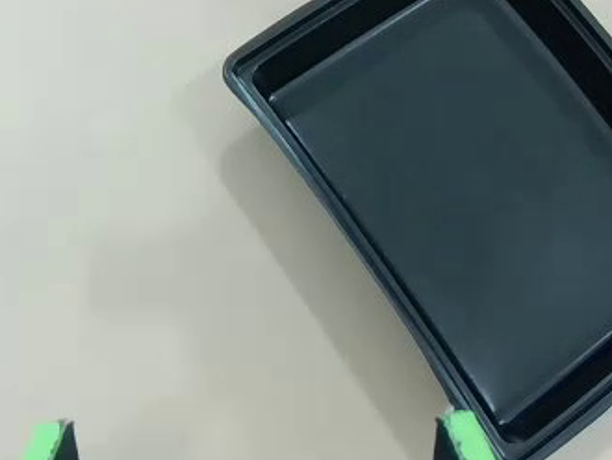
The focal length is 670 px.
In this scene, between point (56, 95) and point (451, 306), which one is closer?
point (451, 306)

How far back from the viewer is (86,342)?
0.26 meters

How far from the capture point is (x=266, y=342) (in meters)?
0.26

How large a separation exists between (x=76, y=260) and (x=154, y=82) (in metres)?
0.09

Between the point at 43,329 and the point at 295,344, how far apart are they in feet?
0.35

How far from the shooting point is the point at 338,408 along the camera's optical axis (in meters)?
0.26

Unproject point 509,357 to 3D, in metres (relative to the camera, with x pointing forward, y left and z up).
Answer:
(0.255, -0.081, -0.050)

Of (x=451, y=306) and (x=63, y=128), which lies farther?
(x=63, y=128)

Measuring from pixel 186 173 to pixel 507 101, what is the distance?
13.9 centimetres

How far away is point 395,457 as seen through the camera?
0.824 feet

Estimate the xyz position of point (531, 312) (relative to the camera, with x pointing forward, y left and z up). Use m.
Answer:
(0.258, -0.091, -0.033)

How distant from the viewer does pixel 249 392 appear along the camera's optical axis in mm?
258

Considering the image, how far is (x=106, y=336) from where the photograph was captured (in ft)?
0.87

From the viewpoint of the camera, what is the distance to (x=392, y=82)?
0.909 ft

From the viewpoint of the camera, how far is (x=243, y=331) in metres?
0.26

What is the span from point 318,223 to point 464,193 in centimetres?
6.1

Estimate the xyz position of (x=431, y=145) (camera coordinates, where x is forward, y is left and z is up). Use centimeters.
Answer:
(27.1, -5.2, 3.5)

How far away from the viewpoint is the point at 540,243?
0.862ft

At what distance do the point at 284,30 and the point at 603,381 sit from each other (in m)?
0.18

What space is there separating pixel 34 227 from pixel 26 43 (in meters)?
0.09
